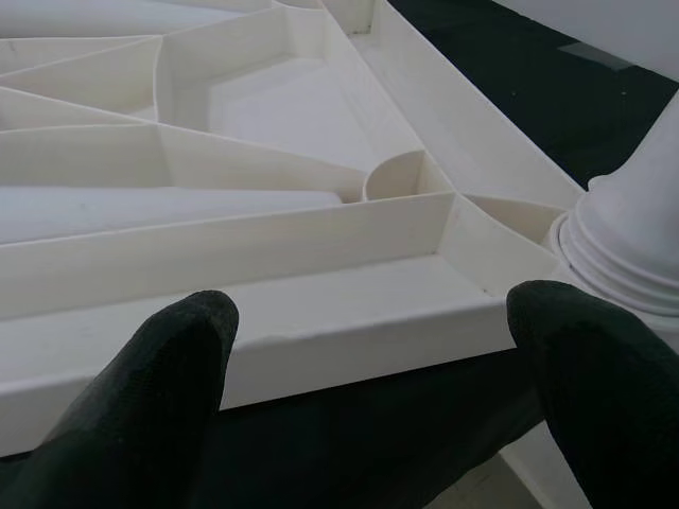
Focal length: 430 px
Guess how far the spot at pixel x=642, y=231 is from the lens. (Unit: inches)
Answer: 5.6 in.
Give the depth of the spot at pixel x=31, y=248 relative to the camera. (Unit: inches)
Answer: The camera is 5.7 in from the spot at pixel x=31, y=248.
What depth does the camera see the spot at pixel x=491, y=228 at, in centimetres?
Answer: I'd estimate 17.6 cm.
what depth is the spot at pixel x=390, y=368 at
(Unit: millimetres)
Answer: Roughly 161 mm from the viewpoint.
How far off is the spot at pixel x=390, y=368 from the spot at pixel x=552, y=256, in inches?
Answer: ~2.9 in
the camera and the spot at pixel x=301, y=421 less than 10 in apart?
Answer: yep
